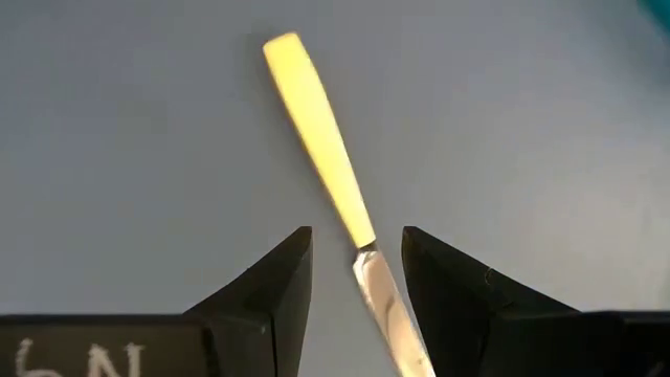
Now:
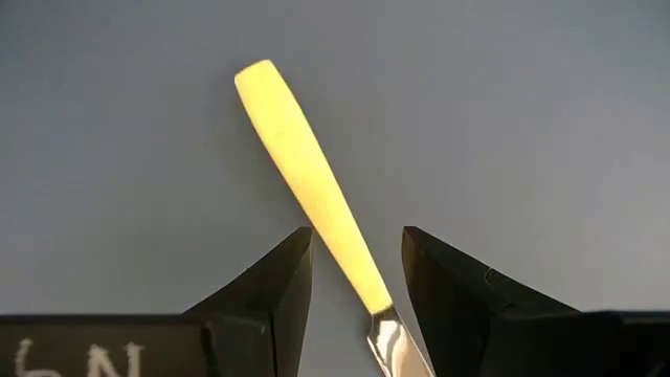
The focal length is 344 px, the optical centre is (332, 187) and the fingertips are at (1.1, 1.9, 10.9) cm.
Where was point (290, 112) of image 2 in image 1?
[315, 94]
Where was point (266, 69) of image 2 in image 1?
[292, 43]
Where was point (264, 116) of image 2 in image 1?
[292, 96]
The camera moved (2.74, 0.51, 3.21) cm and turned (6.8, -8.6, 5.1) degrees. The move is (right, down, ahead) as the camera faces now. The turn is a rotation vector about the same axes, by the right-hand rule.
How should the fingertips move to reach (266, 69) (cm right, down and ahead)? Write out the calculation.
Same point in image 1: (292, 43)
Lens distortion: small
Without the rotation = (292, 43) rotated by (-6.8, 8.6, -5.1) degrees = (334, 92)
Shift in x = 334 - 266 = 68 px
Pixels from centre = 334 - 332 = 2 px
Depth = (focal length * move right - pixels from centre * move ahead) / shift = (344 * 2.74 - 2 * 3.21) / 68 = (942.56 - 6.42) / 68 = 936.14 / 68 = 13.8 cm
Right of the camera = (x - centre x) * depth / focal length = (266 - 332) * 13.8 / 344 = -2.6 cm
Down from the camera = (y - centre y) * depth / focal length = (69 - 187) * 13.8 / 344 = -4.7 cm
Offset = (right, down, depth) - fingertips = (-2.6, -4.7, 13.8) - (1.1, 1.9, 10.9) = (-3.7, -6.6, 2.9) cm
If I closed now, would that point be between the fingertips? no
